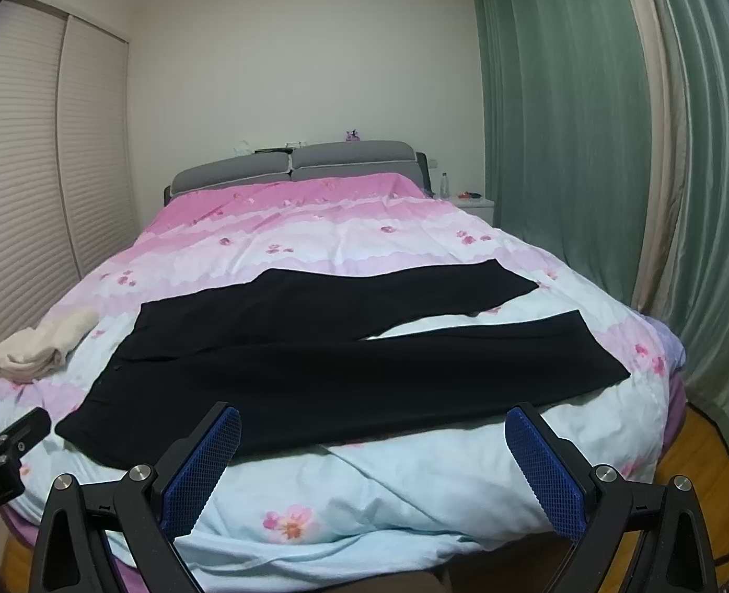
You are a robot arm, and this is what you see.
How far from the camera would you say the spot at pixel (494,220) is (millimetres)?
Roughly 2359 millimetres

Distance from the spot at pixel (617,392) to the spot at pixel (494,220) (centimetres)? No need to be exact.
Roughly 222 centimetres

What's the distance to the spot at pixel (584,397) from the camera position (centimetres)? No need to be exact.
Roughly 38 centimetres

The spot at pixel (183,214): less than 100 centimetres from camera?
No

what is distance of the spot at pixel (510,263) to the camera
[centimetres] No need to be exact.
Roughly 77 centimetres

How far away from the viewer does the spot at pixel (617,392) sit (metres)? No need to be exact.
Roughly 0.37 metres

